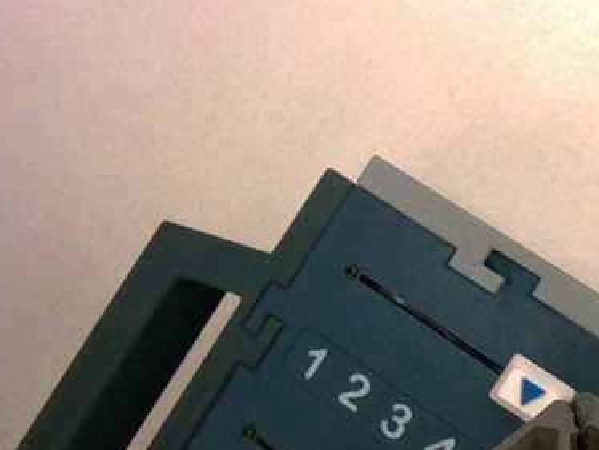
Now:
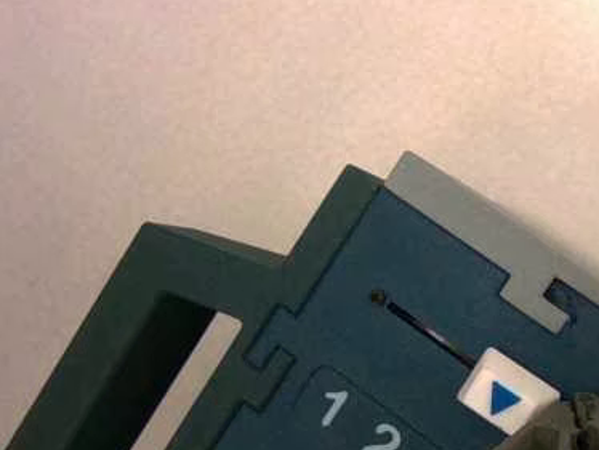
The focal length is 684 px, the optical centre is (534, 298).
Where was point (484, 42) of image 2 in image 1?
[447, 87]
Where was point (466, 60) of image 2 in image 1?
[432, 101]
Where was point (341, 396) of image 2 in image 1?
[321, 353]
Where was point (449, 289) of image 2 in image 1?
[409, 262]
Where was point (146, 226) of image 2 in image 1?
[164, 224]
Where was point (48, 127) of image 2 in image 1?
[73, 169]
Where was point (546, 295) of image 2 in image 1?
[486, 263]
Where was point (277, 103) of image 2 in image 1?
[272, 142]
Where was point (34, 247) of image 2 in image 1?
[56, 272]
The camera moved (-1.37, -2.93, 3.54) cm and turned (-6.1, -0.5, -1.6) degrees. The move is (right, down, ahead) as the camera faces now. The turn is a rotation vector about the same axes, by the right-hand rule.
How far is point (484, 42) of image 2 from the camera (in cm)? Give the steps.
In image 1: (447, 87)
Lens distortion: small
Corrected for the turn = (447, 87) rotated by (6.1, 0.5, 1.6) degrees = (457, 2)
Disparity in y = 2 - 42 = -40 px
Pixels from centre = 2 - 298 = -296 px
Depth = (focal length · move down - pixels from centre · move ahead) / disparity = (684 · (-2.93) - (-296) · 3.54) / (-40) = (-2004.12 - (-1047.84)) / (-40) = -956.28 / (-40) = 23.9 cm
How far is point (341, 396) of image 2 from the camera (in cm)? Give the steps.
In image 1: (321, 353)
Lens distortion: small
Corrected for the turn = (321, 353) rotated by (6.1, 0.5, 1.6) degrees = (328, 274)
Disparity in y = 274 - 396 = -122 px
Pixels from centre = 274 - 298 = -24 px
Depth = (focal length · move down - pixels from centre · move ahead) / disparity = (684 · (-2.93) - (-24) · 3.54) / (-122) = (-2004.12 - (-84.96)) / (-122) = -1919.16 / (-122) = 15.7 cm
